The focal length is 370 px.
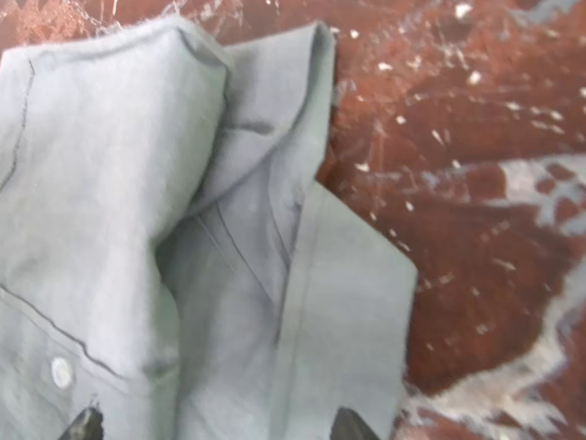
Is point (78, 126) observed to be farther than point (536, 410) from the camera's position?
Yes

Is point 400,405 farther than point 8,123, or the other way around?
point 8,123

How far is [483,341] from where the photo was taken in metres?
0.139

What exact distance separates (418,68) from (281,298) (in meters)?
0.098

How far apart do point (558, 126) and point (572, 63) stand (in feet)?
0.062

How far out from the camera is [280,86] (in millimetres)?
156

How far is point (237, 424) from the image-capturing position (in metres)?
0.165

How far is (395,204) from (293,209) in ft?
0.124

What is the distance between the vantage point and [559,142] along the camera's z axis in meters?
0.138

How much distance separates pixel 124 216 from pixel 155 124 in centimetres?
3.3

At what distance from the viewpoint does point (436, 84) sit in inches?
5.95

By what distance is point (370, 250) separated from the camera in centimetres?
14.6

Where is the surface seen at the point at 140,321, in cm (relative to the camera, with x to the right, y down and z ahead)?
(-5.3, 3.3, 12.3)

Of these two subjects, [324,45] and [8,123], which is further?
[8,123]

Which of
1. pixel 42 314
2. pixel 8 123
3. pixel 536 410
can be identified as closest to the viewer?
pixel 536 410

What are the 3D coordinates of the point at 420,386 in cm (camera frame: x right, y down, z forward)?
(4.2, 5.3, 14.3)

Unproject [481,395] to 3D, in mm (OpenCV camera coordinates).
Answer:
(58, 52, 137)

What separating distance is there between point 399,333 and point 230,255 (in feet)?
0.240

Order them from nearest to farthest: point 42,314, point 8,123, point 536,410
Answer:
1. point 536,410
2. point 42,314
3. point 8,123

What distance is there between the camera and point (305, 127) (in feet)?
0.512

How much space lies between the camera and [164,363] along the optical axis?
0.129 m

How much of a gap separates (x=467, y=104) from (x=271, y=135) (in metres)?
0.069

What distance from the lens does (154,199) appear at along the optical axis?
0.124 metres
